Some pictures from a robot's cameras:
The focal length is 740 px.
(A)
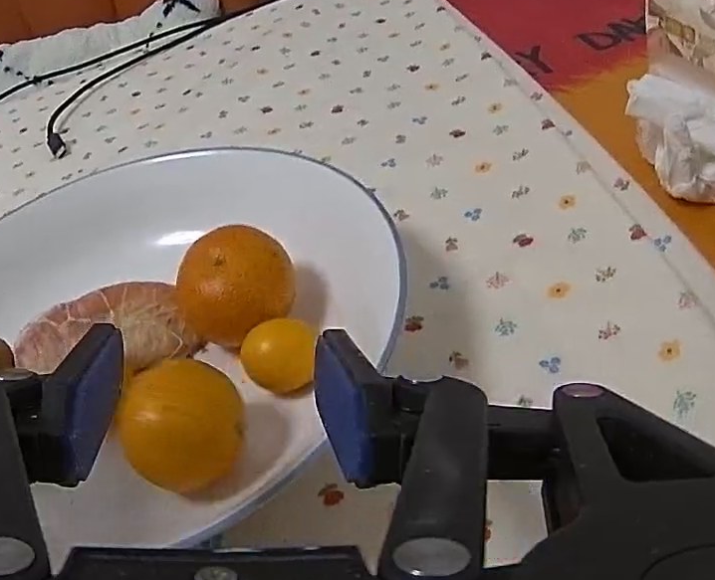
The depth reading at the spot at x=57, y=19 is 90.0 centimeters.
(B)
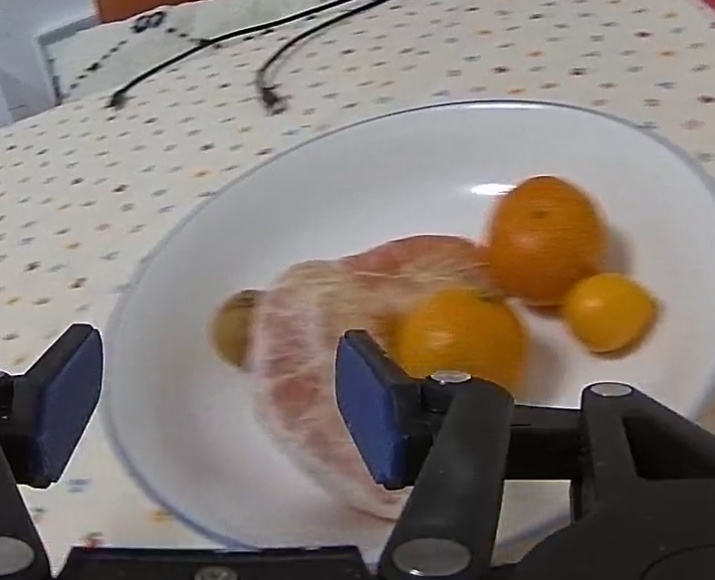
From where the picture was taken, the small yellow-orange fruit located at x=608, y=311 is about 21.9 centimeters away.
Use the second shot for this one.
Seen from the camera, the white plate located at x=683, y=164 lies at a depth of 23.6 centimeters.
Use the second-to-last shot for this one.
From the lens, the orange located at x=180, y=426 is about 20.2 centimeters away.
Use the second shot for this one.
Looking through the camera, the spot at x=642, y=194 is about 24.8 centimeters away.
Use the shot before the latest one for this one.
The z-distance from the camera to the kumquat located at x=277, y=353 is 23.4 centimeters.
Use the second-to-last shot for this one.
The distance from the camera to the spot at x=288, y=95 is 43.0 centimeters.
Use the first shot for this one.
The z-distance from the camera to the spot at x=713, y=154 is 26.2 centimeters.
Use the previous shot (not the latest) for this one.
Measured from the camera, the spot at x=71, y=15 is 90.2 centimeters away.
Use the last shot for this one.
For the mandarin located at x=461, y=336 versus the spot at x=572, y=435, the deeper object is the mandarin located at x=461, y=336.
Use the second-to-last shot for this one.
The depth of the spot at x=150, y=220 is 31.1 centimeters.
